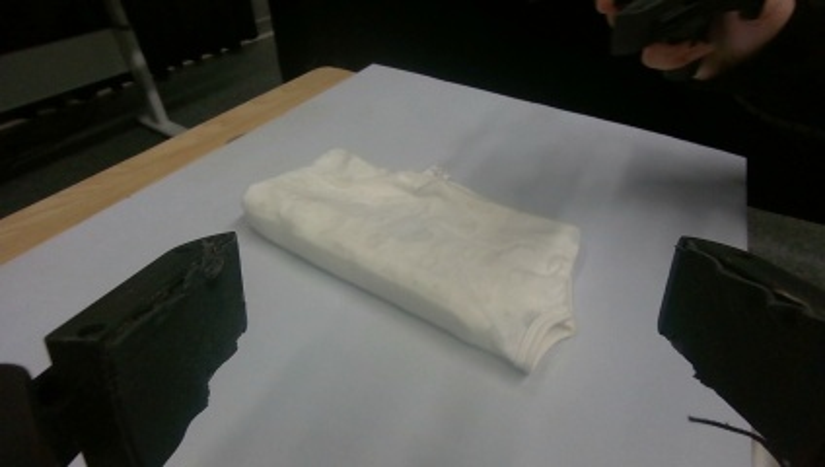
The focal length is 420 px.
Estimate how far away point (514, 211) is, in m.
0.351
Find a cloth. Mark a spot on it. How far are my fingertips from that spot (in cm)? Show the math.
Where the fingertips would meet: at (451, 258), depth: about 11.2 cm
Cloth: at (419, 242), depth: about 31.5 cm
Ahead = object depth - fingertip depth = 31.5 - 11.2 = 20.3 cm
Right of the fingertips: about -0.4 cm
Down from the fingertips: about 0.0 cm
Total distance = sqrt(ahead^2 + right^2 + down^2) = sqrt(20.3^2 + (-0.4)^2 + 0.0^2) = 20.3 cm
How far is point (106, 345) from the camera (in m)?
0.052
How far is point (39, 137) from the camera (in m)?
1.652
